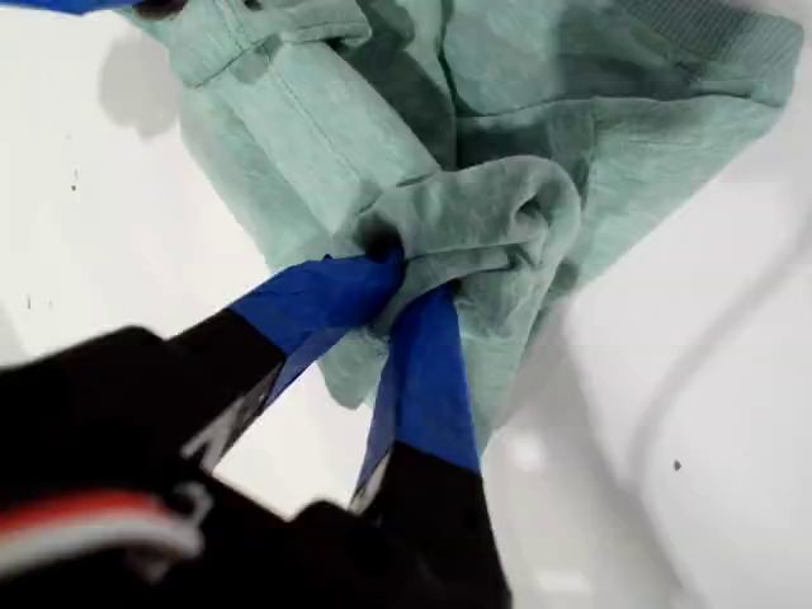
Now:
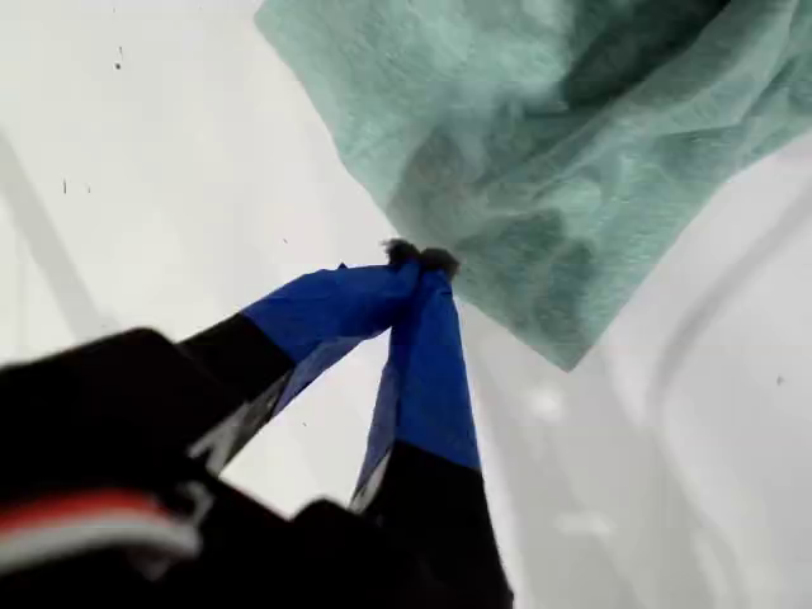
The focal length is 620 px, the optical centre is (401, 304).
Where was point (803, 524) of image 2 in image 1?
[694, 583]
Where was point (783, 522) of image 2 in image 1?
[676, 582]
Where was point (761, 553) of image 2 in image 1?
out of view
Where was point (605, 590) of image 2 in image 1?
out of view
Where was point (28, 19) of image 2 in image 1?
out of view
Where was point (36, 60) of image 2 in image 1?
out of view
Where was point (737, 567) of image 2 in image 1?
out of view
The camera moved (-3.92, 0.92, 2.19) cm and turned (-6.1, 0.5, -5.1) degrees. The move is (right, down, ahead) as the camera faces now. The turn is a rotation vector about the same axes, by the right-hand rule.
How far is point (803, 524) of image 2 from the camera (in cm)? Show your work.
Match in image 1: (694, 583)
Lens distortion: small
Without the rotation = (694, 583) rotated by (6.1, -0.5, 5.1) degrees = (653, 529)
Shift in x = 653 - 803 = -150 px
Pixels from centre = 653 - 401 = 252 px
Depth = (focal length · move right - pixels from centre · move ahead) / shift = (620 · (-3.92) - 252 · 2.19) / (-150) = (-2430.4 - 551.88) / (-150) = -2982.28 / (-150) = 19.9 cm
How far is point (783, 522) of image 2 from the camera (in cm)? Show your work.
Match in image 1: (676, 582)
Lens distortion: small
Without the rotation = (676, 582) rotated by (6.1, -0.5, 5.1) degrees = (636, 527)
Shift in x = 636 - 783 = -147 px
Pixels from centre = 636 - 401 = 235 px
Depth = (focal length · move right - pixels from centre · move ahead) / shift = (620 · (-3.92) - 235 · 2.19) / (-147) = (-2430.4 - 514.65) / (-147) = -2945.05 / (-147) = 20.0 cm
